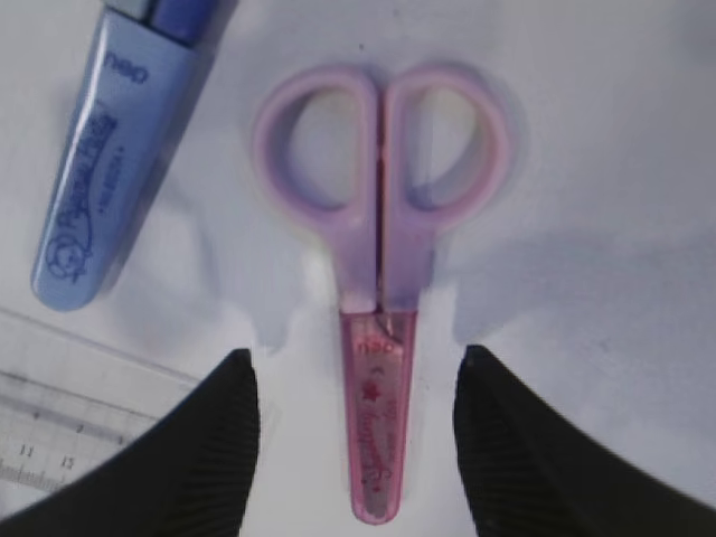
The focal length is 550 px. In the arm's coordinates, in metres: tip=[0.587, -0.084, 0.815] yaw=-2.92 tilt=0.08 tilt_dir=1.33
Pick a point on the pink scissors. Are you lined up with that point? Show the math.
Pink scissors: at (380, 280)
Spot straight below the gripper: (355, 333)
Gap right in the picture ≈ 0.005 m
Gap up in the picture ≈ 0.013 m
Picture right, in the arm's axes = (cos(yaw), sin(yaw)) = (cos(-2.92), sin(-2.92)) = (-0.976, -0.220)
Picture up, in the arm's axes = (-sin(yaw), cos(yaw)) = (0.220, -0.976)
Move = gap right * picture right + gap up * picture up = 0.005 * (-0.976, -0.220) + 0.013 * (0.220, -0.976) = (-0.002, -0.014) m
New position = tip + move = (0.587, -0.084) + (-0.002, -0.014) = (0.585, -0.098) m
Distance to move = sqrt((-0.002)^2 + (-0.014)^2) = 0.014 m
Lined up (within 0.02 m)? 0.014 < 0.02, so yes
